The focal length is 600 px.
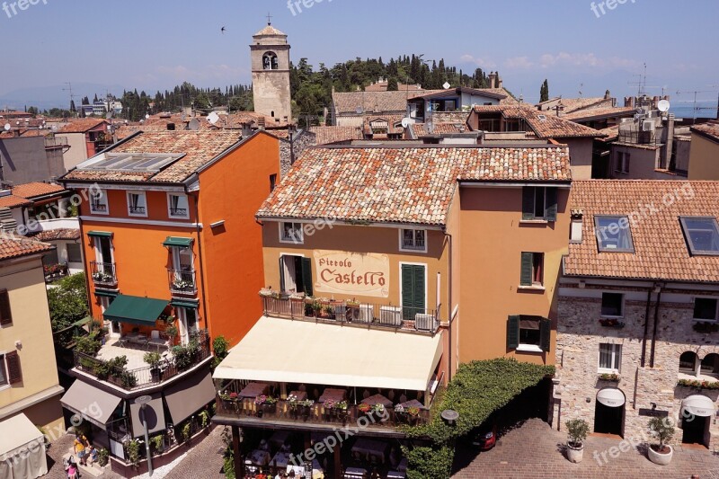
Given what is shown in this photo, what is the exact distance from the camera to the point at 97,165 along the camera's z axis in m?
27.6

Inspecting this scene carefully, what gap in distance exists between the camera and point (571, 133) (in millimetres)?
33969

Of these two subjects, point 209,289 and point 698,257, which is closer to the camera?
point 698,257

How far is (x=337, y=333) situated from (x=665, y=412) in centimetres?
1302

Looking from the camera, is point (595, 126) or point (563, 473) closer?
point (563, 473)

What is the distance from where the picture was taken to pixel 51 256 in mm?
36625

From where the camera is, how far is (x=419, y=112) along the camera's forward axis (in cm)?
5466

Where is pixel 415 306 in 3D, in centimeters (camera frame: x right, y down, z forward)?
(212, 251, 2250)

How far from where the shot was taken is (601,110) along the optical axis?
48.2 meters

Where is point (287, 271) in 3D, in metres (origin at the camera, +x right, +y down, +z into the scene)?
(-2.96, 1.32, 24.33)

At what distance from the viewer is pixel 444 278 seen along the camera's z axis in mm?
22078

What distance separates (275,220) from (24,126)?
66.2 meters

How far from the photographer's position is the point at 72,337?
29125mm

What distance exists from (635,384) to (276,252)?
1496 cm

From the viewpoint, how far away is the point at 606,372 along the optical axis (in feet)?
76.5

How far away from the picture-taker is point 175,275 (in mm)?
25969

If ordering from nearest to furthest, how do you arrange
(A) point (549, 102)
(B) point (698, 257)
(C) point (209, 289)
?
1. (B) point (698, 257)
2. (C) point (209, 289)
3. (A) point (549, 102)

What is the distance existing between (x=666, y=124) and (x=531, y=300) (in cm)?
1878

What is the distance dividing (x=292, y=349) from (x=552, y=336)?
10.2m

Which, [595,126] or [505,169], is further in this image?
[595,126]

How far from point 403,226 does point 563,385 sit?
372 inches

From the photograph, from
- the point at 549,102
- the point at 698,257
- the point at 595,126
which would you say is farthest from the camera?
the point at 549,102

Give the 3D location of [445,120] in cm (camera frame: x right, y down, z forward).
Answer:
(664, -917, 4606)
